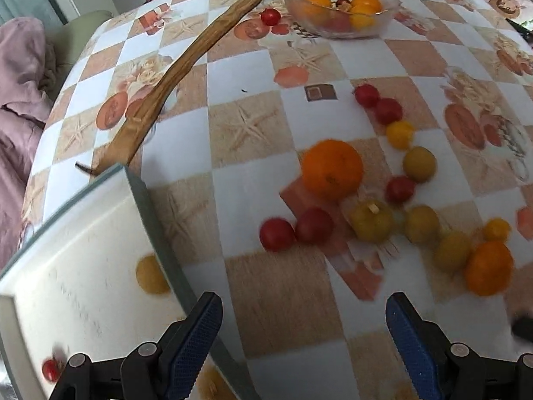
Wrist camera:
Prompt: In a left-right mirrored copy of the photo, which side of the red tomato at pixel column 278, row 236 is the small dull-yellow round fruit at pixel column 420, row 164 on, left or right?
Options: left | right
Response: left

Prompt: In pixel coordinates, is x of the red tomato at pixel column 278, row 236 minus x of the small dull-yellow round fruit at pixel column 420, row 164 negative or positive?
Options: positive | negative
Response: negative

